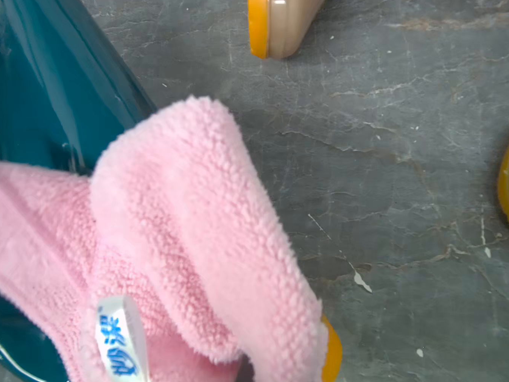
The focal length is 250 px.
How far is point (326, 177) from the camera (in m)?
0.195
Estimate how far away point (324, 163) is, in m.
0.197
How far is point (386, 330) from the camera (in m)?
0.175
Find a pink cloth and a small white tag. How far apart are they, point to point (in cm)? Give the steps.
Pink cloth: pixel (165, 231), depth ≈ 7.6 cm
Small white tag: pixel (120, 331), depth ≈ 8.0 cm
Offset in the image plane ≈ 3.3 cm
Depth offset = 8.0 - 7.6 = 0.4 cm
Distance = √(offset in the image plane² + depth offset²) = √(3.3² + 0.4²) = 3.3 cm
